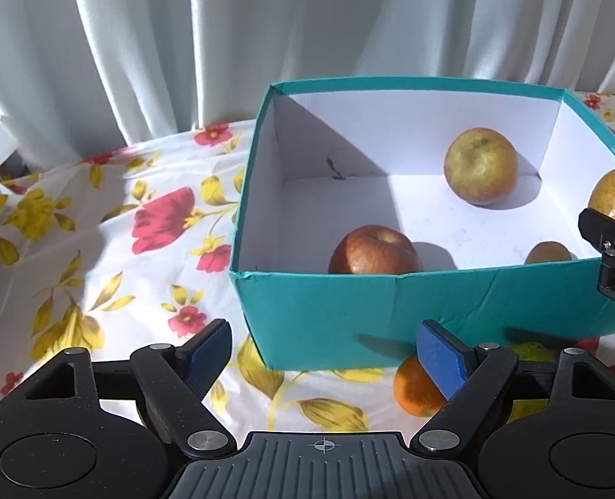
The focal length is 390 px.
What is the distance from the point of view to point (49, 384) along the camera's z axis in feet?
0.249

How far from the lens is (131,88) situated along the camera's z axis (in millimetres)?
375

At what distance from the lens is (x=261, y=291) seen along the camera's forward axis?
0.186 m

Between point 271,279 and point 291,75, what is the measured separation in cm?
32.4

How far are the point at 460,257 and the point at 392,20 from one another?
0.970ft

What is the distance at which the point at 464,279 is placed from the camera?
6.82 inches

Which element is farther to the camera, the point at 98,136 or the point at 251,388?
the point at 98,136

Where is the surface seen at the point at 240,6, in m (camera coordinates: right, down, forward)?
(-0.071, -0.245, 0.339)

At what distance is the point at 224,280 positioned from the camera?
1.030 feet

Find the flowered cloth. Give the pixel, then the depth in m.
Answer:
(76, 252), 0.346 m

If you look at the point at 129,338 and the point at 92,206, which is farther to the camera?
the point at 92,206

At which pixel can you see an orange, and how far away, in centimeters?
[413, 389], 21.2 centimeters

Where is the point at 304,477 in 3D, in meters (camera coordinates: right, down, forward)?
(-0.001, 0.036, 0.055)

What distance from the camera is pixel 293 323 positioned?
0.680ft

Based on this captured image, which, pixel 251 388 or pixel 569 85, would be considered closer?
pixel 251 388

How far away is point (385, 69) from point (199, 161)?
0.257m

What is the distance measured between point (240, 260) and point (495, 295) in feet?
0.435

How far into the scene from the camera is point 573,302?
0.639 feet

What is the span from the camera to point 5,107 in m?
0.328

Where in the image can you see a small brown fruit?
(548, 252)
